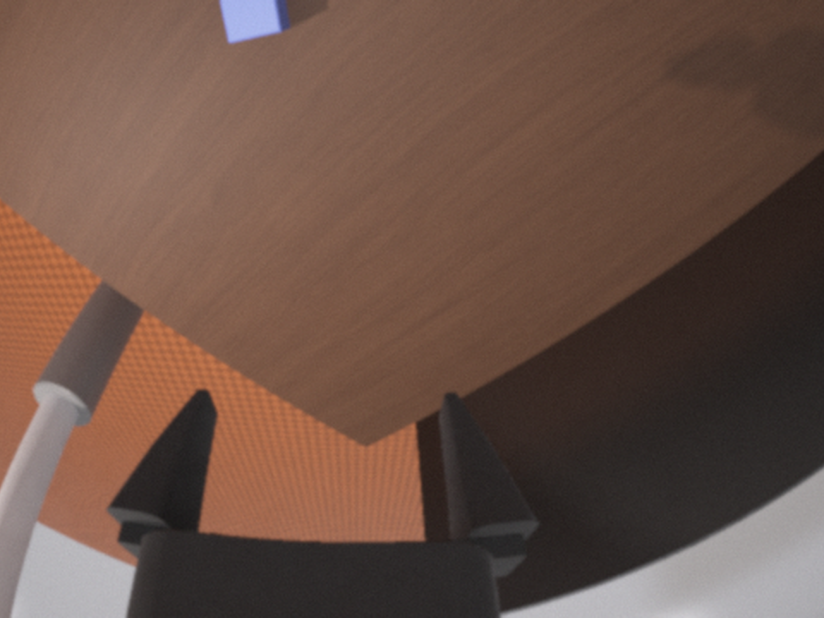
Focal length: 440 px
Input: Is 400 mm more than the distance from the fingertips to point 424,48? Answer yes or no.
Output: Yes
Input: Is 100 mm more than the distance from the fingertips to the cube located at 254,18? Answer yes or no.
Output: No
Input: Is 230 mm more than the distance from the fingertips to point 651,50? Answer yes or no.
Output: No
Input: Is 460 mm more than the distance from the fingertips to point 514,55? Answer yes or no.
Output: Yes
